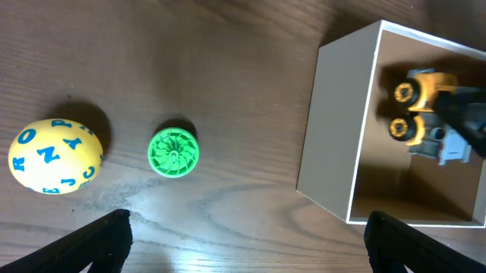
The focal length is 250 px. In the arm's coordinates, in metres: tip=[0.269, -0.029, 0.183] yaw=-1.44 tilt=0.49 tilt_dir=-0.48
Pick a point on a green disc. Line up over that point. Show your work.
Green disc: at (174, 154)
Where the gripper would land: (196, 159)
Error right in the picture ≈ -0.022 m
Error up in the picture ≈ 0.006 m
Picture right, in the arm's axes = (cos(yaw), sin(yaw)) = (cos(-1.44), sin(-1.44)) = (0.130, -0.991)
Picture up, in the arm's axes = (-sin(yaw), cos(yaw)) = (0.991, 0.130)
Move = error right * picture right + error up * picture up = -0.022 * (0.130, -0.991) + 0.006 * (0.991, 0.130) = (0.003, 0.023) m
Target = tip + move = (0.269, -0.029) + (0.003, 0.023) = (0.272, -0.006) m
Length of the move = sqrt(0.003^2 + 0.023^2) = 0.023 m
Lined up before the move (within 0.02 m)? 0.023 >= 0.02, so no
